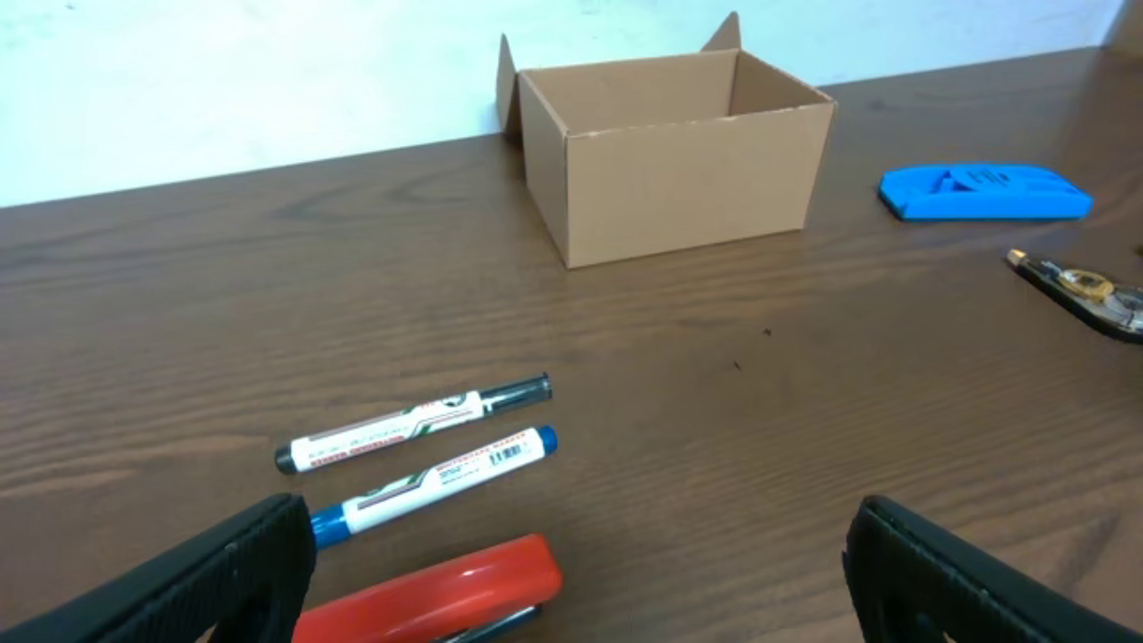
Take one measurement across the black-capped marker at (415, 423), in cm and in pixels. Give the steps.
Actual size ≈ 13.8 cm
Edges: (278, 461), (550, 387)
Apparent size = √((550 - 278)² + (461 - 387)²) = 282 px
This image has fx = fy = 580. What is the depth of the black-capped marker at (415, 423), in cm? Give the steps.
Distance from the camera = focal length × actual size / apparent size = 580 × 13.8 / 282 = 28.4 cm
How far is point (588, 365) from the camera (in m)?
0.339
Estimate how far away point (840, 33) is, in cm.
66.2
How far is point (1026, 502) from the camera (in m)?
0.266
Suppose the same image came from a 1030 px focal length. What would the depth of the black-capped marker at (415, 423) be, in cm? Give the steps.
Distance from the camera = focal length × actual size / apparent size = 1030 × 13.8 / 282 = 50.4 cm
